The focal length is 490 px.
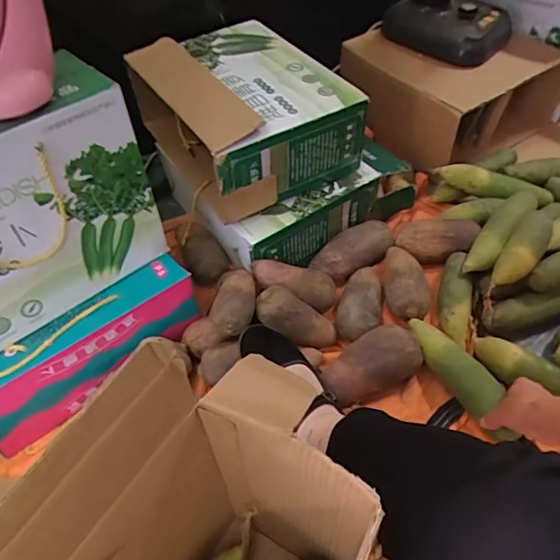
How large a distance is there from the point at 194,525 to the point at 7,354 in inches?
13.84

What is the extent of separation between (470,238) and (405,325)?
21.2 centimetres

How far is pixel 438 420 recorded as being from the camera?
0.698 metres

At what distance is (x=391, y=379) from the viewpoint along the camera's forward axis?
2.302 ft

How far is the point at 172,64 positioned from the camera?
0.784 meters

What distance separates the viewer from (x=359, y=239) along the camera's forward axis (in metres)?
0.847

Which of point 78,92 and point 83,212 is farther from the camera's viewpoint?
point 83,212

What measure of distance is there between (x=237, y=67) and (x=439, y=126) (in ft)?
1.453

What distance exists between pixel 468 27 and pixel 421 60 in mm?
120

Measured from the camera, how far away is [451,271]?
826 millimetres

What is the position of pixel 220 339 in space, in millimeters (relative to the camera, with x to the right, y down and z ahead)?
(-92, 92, 753)

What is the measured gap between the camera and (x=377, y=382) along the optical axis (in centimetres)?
69.8

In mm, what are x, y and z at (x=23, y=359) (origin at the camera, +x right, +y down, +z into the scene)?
(-326, 101, 622)

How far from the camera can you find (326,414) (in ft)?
1.922

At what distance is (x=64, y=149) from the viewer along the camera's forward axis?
55.8cm

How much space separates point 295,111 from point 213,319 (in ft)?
1.090

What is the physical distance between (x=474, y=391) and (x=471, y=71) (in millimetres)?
696

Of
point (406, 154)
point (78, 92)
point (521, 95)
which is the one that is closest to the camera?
point (78, 92)

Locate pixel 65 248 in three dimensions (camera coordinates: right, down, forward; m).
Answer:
(-0.274, -0.041, 0.625)

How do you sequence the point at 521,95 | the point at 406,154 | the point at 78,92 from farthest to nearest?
the point at 406,154 > the point at 521,95 > the point at 78,92

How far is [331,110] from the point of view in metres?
0.741

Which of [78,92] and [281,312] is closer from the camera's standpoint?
[78,92]

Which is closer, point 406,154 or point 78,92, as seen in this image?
point 78,92
